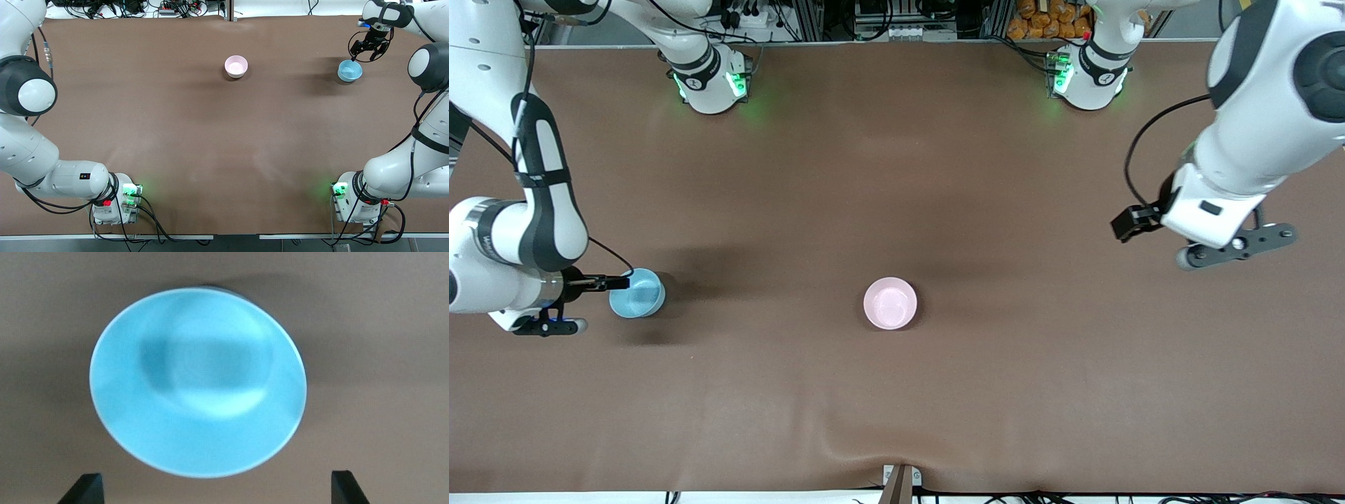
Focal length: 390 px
Tell me how to nudge the arm so it's aiming right at the blue bowl at 199,382. Answer in meters.
Left 0.017 meters; up 0.020 meters
How far in front of the end effector tip, along its axis, is the blue bowl at 199,382?
1. 0.095 meters 2. 0.184 meters
1
